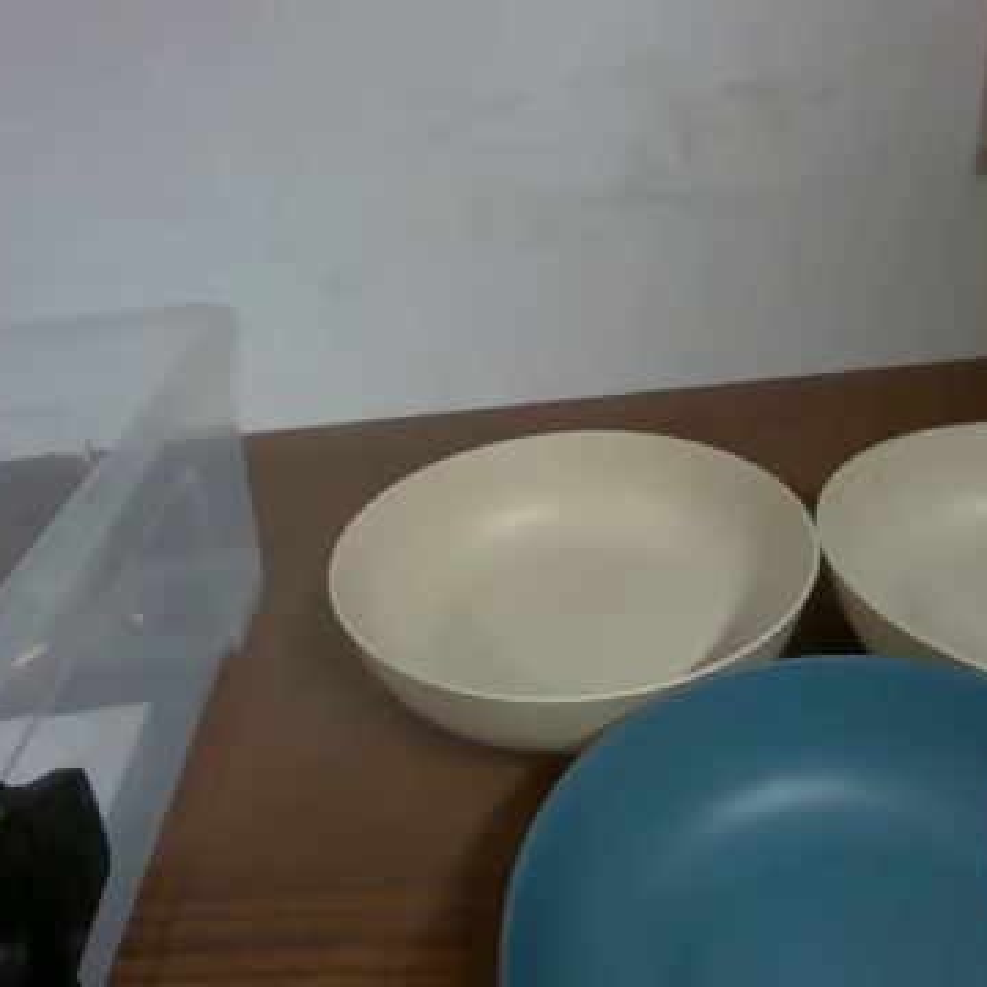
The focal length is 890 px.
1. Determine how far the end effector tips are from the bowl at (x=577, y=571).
approx. 34.3 cm
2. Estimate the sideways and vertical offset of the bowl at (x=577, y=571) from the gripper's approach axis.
2.1 cm right, 14.6 cm down
